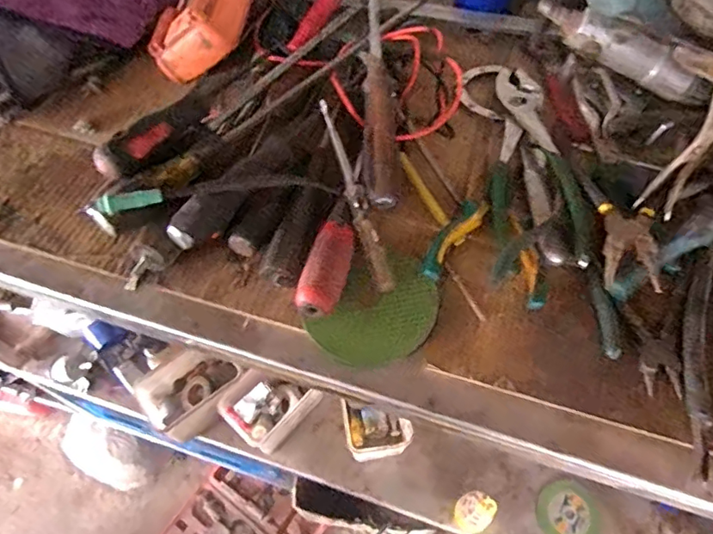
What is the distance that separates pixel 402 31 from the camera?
501 mm

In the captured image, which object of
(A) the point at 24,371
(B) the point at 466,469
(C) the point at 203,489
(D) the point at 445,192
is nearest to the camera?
(D) the point at 445,192

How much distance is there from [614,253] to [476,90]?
9.04 inches

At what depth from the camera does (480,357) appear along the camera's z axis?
1.198 ft

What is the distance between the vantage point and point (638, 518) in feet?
2.578

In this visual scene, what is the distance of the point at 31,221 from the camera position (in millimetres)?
435

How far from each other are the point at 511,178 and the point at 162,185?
27.5 centimetres

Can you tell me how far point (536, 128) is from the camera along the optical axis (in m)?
0.453

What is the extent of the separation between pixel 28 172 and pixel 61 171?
0.032 meters

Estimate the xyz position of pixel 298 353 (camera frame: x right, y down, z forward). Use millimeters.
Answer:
(-42, 63, 381)

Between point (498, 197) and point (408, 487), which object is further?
point (408, 487)

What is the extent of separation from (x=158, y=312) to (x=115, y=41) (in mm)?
302

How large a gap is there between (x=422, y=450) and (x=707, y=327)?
591 mm

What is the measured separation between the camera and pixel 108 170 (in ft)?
1.248

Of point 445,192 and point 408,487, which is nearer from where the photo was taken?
point 445,192

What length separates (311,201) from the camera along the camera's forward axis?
16.19 inches

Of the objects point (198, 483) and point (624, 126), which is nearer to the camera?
point (624, 126)

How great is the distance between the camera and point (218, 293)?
39.8 cm

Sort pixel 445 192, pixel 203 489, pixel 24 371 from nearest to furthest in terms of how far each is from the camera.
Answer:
pixel 445 192 → pixel 24 371 → pixel 203 489

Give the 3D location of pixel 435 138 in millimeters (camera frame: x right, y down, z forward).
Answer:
(73, -118, 466)

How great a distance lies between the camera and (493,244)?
40.2 centimetres

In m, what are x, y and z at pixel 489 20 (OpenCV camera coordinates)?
(0.143, -0.265, 0.537)

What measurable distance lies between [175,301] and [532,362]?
267 mm
